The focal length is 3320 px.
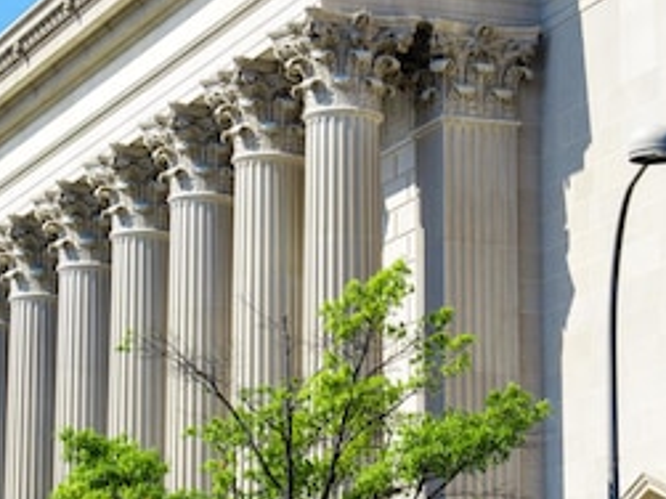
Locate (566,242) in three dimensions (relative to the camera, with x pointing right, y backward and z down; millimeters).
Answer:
(3962, -56396, -113)

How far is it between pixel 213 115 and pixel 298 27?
209 inches

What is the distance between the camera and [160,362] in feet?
216

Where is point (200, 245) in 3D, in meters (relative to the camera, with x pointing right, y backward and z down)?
(-2.52, -63.14, -0.08)

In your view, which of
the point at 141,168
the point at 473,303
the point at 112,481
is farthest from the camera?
the point at 141,168

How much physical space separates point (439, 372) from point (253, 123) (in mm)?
13229

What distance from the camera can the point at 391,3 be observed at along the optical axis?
5753 cm

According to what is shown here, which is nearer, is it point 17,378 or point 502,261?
point 502,261

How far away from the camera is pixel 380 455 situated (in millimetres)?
46800

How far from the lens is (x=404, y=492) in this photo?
45935mm

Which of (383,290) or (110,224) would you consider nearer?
(383,290)

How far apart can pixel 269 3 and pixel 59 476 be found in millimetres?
15905

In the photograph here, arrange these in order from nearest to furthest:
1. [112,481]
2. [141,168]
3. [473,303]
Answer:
[112,481], [473,303], [141,168]

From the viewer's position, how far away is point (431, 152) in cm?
5791

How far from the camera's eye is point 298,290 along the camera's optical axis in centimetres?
6035

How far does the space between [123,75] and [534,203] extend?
1295 centimetres

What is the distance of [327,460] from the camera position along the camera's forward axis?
151 ft

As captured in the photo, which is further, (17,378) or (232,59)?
(17,378)

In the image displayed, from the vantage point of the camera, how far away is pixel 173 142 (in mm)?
63823

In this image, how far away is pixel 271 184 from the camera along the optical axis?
6017cm

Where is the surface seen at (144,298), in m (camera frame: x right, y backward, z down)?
(-3.81, -67.10, 0.99)

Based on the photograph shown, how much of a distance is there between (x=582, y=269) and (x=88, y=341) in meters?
17.8

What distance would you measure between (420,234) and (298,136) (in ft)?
12.9
